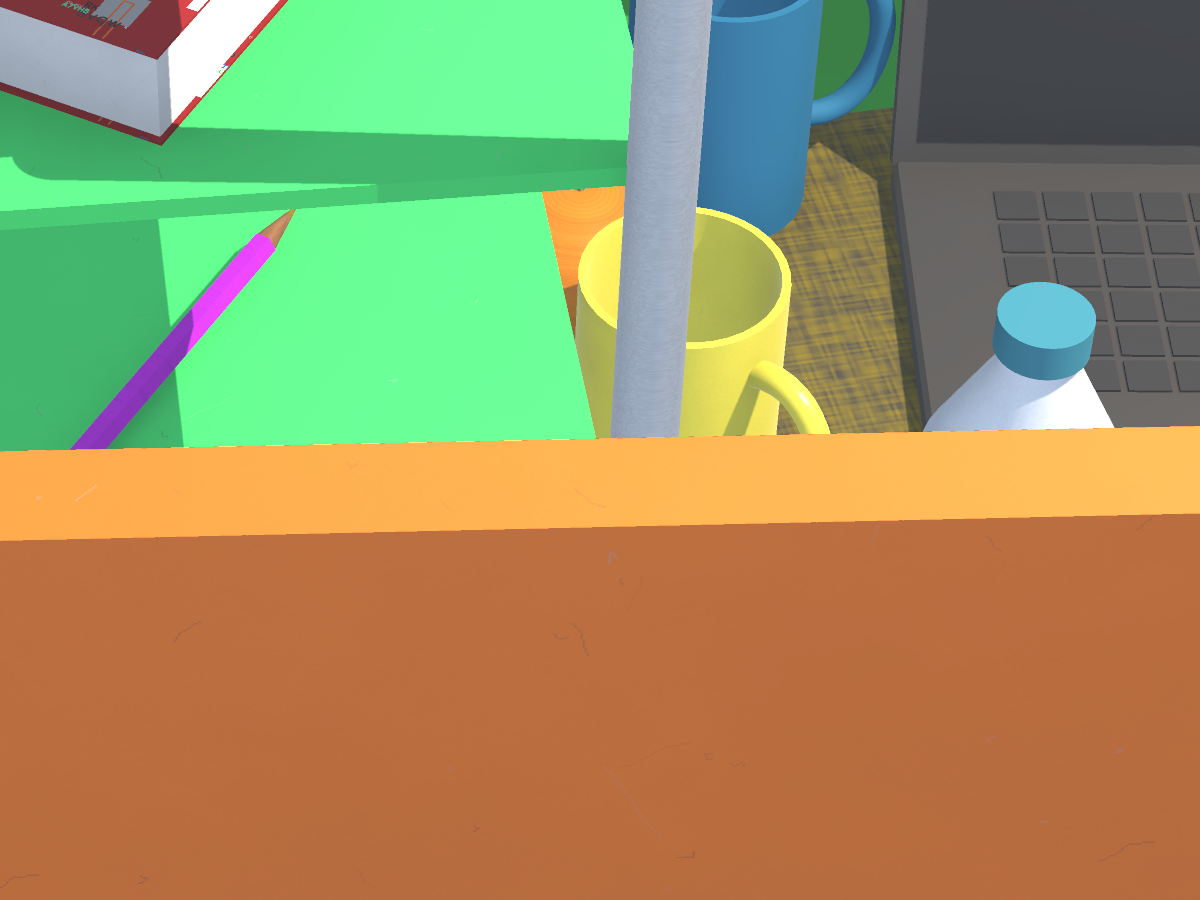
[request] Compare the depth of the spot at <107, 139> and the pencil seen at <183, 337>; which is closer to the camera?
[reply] The spot at <107, 139>.
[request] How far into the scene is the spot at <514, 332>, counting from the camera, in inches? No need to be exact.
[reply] 47 inches.
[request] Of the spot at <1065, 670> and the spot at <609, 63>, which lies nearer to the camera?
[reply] The spot at <1065, 670>.
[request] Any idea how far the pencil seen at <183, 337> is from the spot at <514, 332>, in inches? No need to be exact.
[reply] 4 inches.
